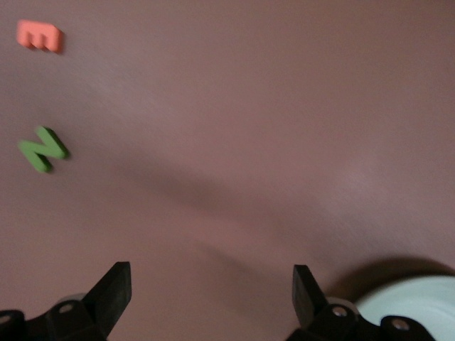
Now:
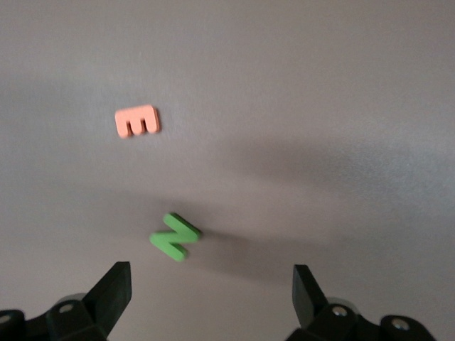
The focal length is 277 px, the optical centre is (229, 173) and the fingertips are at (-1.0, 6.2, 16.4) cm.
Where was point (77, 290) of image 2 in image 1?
out of view
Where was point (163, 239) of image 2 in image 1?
[29, 147]
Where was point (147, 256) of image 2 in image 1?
[8, 158]
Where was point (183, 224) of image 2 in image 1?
[53, 139]
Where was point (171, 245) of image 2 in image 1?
[36, 155]
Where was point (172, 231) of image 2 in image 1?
[41, 142]
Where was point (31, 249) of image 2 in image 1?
out of view
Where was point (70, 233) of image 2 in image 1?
out of view
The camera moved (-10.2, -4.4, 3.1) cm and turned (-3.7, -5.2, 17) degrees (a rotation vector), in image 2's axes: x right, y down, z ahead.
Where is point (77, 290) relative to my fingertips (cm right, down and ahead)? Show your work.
In image 1: out of view, so can't triangulate
Depth by eye ≈ 24.0 cm
Right of the camera ≈ -13.4 cm
Down from the camera ≈ 10.3 cm
Offset = (right, down, depth) − fingertips = (-13.4, 10.3, 24.0) − (-1.0, 6.2, 16.4) = (-12.4, 4.1, 7.6) cm
Between the fingers? no
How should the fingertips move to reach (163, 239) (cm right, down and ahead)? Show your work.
In image 1: (29, 147)
Lens distortion: small
With the camera's turn undone = (29, 147) rotated by (3.7, 5.2, -17) degrees = (63, 184)
Disparity in x = 63 − 163 = -100 px
Pixels from centre = 63 − 229 = -166 px
Depth = (focal length × move right − pixels from centre × move ahead) ÷ disparity = (277 × (-10.2) − (-166) × 3.1) ÷ (-100) = (-2825.4 − (-514.6)) ÷ (-100) = -2310.8 ÷ (-100) = 23.1 cm
Right of the camera = (x − centre x) × depth ÷ focal length = (163 − 229) × 23.1 ÷ 277 = -5.5 cm
Down from the camera = (y − centre y) × depth ÷ focal length = (239 − 173) × 23.1 ÷ 277 = 5.5 cm
Offset = (right, down, depth) − fingertips = (-5.5, 5.5, 23.1) − (-1.0, 6.2, 16.4) = (-4.5, -0.7, 6.7) cm
Between the fingers? no
